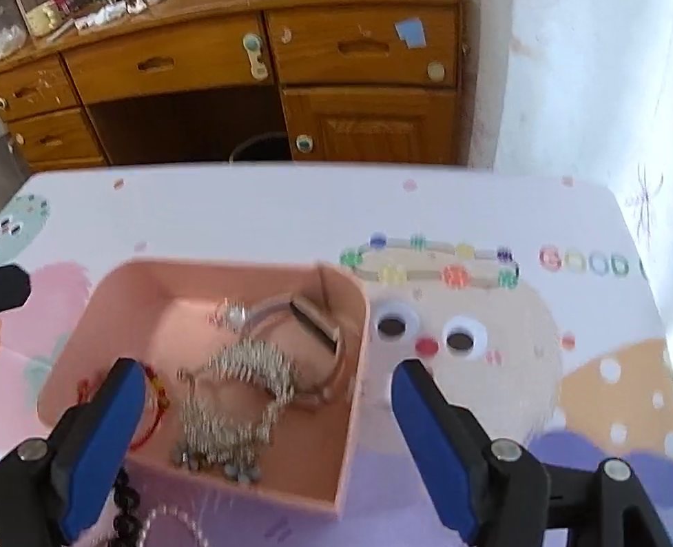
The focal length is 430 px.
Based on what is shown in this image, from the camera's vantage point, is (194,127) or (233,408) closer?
(233,408)

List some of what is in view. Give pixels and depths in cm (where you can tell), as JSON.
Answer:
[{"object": "silver spiky bracelet", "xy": [253, 371]}, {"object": "curtain", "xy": [646, 20]}, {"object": "watch-like band", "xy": [315, 323]}, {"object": "small ring", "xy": [233, 313]}, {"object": "table", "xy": [474, 206], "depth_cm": 32.9}, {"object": "black bead bracelet", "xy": [122, 523]}]

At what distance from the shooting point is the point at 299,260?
0.306m

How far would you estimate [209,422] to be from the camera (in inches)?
8.14

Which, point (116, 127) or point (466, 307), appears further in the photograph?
point (116, 127)

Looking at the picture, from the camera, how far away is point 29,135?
875 mm

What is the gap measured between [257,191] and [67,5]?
1.156 meters

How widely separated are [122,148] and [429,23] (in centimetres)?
81.3

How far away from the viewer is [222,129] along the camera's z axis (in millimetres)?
1212

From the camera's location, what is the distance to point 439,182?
0.350m

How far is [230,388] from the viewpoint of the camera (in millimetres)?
240

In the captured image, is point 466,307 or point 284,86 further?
point 284,86

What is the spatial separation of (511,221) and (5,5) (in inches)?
55.32

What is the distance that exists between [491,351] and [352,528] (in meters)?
0.132

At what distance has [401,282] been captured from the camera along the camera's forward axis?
28.6 cm

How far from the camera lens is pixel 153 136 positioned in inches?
42.58

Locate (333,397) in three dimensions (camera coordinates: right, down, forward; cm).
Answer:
(-0.1, 6.9, 22.9)

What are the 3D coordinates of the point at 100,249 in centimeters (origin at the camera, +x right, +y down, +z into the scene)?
(-20.7, -2.0, 33.1)
